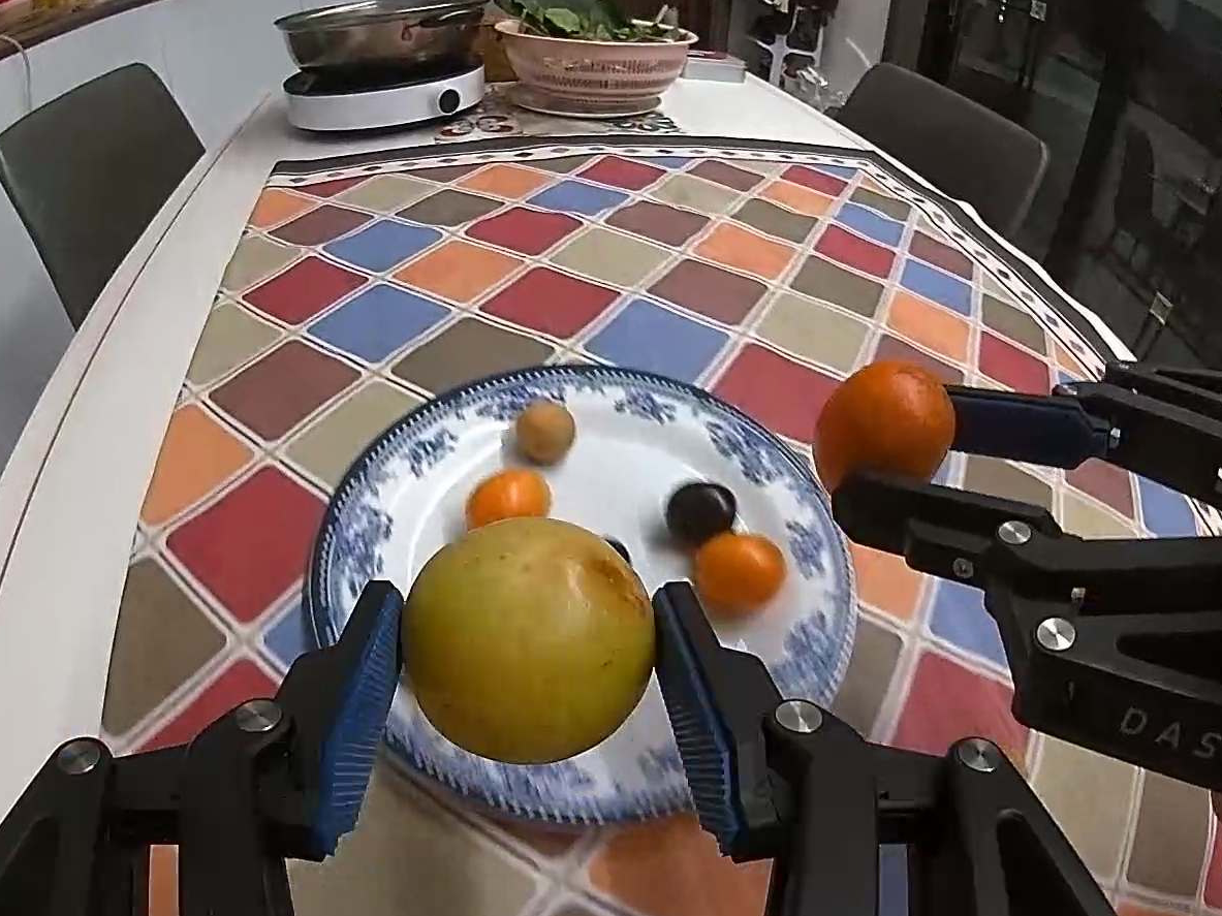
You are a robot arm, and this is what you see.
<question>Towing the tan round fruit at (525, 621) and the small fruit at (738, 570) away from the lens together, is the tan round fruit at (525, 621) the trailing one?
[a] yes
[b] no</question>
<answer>a</answer>
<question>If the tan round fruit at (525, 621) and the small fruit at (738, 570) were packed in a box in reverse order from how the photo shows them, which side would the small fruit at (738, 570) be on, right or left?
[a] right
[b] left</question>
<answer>b</answer>
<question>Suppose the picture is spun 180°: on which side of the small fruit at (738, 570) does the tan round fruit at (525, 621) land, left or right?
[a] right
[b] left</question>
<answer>a</answer>
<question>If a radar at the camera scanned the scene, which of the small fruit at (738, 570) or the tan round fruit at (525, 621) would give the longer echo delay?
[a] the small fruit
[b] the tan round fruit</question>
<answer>a</answer>
